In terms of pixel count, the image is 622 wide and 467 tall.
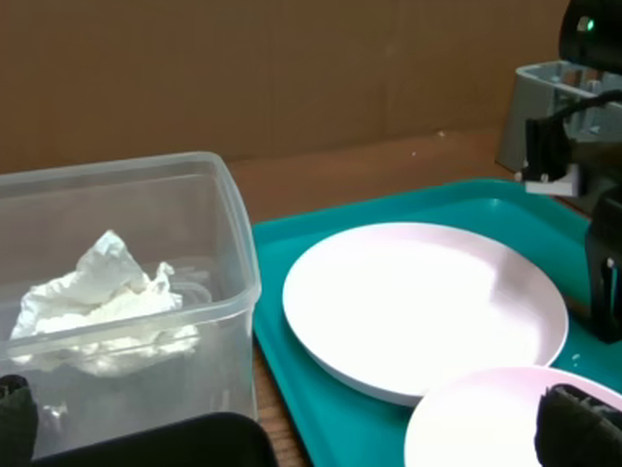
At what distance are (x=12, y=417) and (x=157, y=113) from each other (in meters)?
0.513

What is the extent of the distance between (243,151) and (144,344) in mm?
416

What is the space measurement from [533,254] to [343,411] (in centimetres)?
22.6

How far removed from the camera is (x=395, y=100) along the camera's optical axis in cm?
64.5

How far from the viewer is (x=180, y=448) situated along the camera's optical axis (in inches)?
9.60

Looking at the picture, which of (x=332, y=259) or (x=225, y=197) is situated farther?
(x=332, y=259)

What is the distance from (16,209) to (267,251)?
0.628 ft

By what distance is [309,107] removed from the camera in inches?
24.09

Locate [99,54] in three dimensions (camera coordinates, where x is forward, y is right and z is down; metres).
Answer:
(0.511, -0.212, -0.179)

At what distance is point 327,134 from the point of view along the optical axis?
0.637 m

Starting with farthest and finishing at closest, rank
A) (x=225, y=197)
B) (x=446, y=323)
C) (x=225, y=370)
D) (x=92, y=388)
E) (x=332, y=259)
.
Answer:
(x=332, y=259) → (x=446, y=323) → (x=225, y=197) → (x=225, y=370) → (x=92, y=388)

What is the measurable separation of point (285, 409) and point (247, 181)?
311 millimetres

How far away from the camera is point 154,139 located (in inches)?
22.48

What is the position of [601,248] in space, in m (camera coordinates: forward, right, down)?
(0.307, 0.167, 0.008)

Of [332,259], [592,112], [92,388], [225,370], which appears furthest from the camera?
[592,112]

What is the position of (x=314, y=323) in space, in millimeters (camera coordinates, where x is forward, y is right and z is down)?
(353, 2, 60)

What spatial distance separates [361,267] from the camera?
40.9 centimetres

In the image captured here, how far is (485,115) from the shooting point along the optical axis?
0.698 m

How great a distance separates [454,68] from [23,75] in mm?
487

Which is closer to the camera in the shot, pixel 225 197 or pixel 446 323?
pixel 225 197

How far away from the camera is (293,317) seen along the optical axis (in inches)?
13.62

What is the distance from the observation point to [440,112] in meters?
0.674

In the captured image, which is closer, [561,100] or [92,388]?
[92,388]
